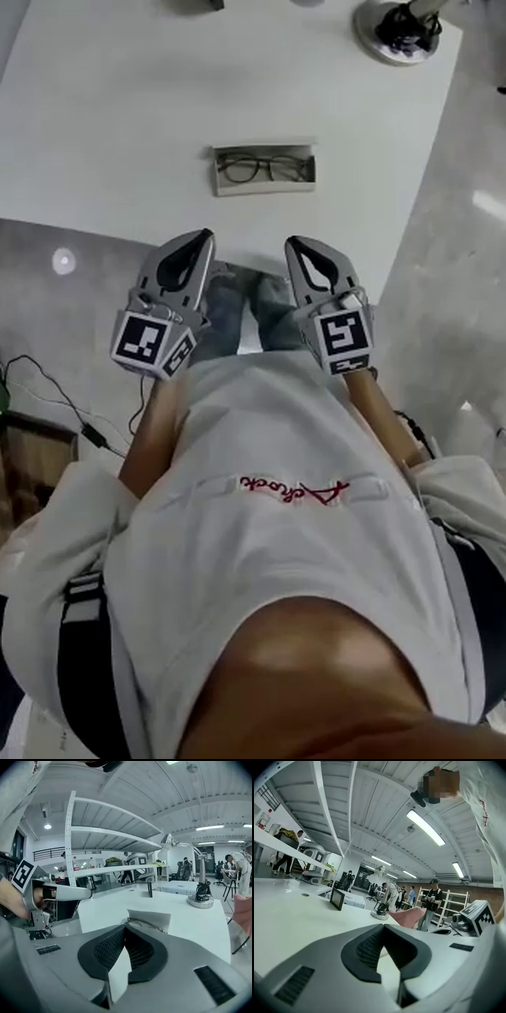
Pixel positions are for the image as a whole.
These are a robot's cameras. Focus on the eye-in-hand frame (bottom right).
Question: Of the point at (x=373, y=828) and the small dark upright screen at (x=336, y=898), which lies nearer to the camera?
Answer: The small dark upright screen at (x=336, y=898).

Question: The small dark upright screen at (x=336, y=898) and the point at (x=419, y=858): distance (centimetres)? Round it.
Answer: 370 cm.

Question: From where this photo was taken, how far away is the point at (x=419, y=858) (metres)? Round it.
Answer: 3.11 m.

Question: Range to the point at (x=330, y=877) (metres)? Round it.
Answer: 4.33 m.

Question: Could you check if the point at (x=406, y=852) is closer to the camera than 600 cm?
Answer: Yes.

